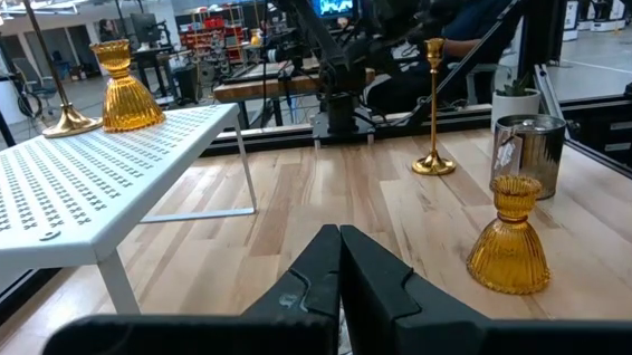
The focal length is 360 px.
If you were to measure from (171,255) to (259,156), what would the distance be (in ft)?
1.15

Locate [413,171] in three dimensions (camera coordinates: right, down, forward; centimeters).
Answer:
(16.1, -1.0, 60.1)

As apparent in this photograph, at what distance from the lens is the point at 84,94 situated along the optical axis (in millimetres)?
3801

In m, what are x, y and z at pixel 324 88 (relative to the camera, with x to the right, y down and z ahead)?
(0.016, -0.177, 0.727)

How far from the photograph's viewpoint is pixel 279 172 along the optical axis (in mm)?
671

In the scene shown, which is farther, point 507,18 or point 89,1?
point 89,1

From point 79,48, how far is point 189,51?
1.20 metres

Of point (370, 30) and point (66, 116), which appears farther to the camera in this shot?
point (370, 30)

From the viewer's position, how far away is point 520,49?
0.74 m

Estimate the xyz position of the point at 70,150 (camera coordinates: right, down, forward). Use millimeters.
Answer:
(-242, -27, 349)

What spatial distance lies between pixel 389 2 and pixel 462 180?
28.4 cm

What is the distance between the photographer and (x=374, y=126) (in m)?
0.79

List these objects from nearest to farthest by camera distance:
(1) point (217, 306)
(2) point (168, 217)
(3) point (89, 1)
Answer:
1. (1) point (217, 306)
2. (2) point (168, 217)
3. (3) point (89, 1)

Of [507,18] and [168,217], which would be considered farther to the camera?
[507,18]

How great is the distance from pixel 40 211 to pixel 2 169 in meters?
0.15

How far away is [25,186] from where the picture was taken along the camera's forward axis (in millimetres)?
268

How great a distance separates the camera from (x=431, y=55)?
21.65 inches

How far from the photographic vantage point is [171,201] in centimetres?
60.7

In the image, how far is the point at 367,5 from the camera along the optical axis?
0.57 m

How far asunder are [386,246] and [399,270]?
0.35m

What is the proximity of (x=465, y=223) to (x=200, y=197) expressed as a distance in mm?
414

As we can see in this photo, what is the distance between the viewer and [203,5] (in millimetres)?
3857

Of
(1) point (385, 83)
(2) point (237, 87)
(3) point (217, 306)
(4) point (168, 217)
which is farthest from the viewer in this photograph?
(2) point (237, 87)
